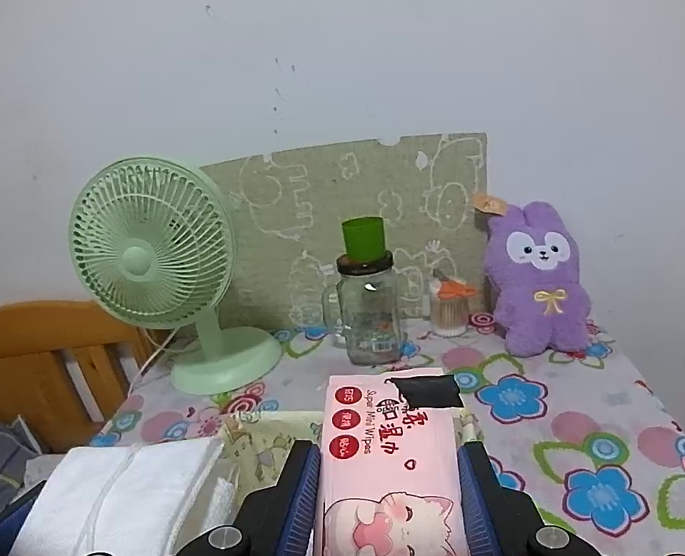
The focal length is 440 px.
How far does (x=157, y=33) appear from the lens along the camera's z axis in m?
0.582

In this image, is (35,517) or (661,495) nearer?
(35,517)

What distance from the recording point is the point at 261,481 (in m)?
0.349

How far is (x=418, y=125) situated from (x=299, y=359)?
0.376 meters

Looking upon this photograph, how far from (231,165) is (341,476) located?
0.612 meters

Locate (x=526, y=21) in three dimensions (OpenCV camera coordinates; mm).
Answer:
(252, -387, 524)

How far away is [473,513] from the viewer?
3.35 inches

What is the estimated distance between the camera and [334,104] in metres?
0.605

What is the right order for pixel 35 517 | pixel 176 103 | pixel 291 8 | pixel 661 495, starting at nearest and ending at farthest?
pixel 35 517
pixel 661 495
pixel 291 8
pixel 176 103

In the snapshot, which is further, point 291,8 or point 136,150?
point 136,150

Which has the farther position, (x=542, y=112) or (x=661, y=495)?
(x=542, y=112)

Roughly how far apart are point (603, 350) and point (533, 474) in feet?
0.856

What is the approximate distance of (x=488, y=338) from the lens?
0.592m

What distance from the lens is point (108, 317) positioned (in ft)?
2.348

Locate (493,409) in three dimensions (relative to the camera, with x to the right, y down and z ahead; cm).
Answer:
(16.3, 14.1, 44.3)

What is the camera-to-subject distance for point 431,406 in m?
0.127

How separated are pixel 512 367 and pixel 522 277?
0.393 feet

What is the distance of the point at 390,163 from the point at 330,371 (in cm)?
30.8

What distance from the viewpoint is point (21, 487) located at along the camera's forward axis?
66.8cm

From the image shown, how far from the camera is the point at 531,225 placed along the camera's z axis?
0.576 m

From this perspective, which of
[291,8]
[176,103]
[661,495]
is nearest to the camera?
[661,495]

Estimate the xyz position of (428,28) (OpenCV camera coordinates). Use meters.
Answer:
(0.111, -0.362, 0.551)

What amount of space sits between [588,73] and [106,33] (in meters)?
0.764
